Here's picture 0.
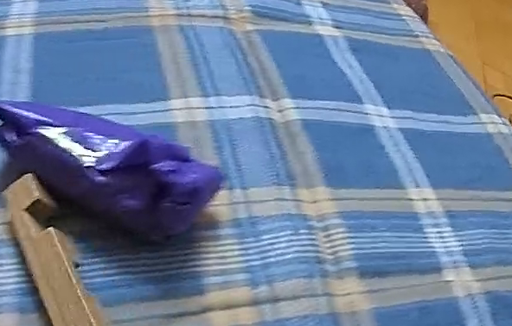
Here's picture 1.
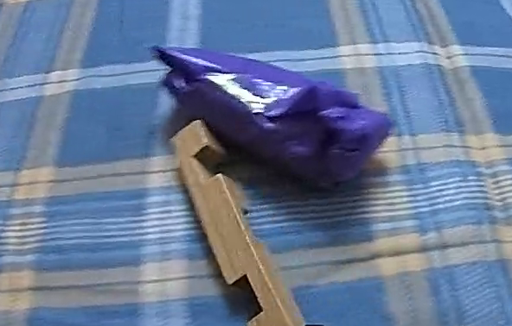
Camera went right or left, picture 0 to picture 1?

left

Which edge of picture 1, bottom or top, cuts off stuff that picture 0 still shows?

top

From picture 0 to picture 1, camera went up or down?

down

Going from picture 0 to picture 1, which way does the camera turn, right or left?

left

